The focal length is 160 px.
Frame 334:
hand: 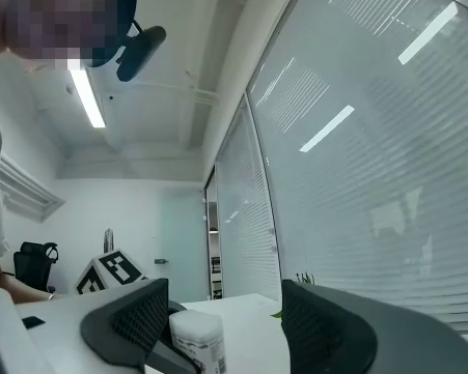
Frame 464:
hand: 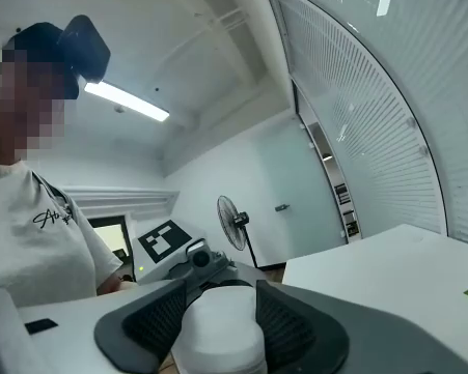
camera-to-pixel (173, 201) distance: 3.34 m
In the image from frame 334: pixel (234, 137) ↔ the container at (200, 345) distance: 1.59 m
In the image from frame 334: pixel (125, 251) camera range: 2.03 m
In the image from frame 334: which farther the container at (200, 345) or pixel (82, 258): pixel (82, 258)
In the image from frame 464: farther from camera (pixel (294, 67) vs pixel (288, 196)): pixel (288, 196)
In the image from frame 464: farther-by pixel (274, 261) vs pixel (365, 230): 1.28 m
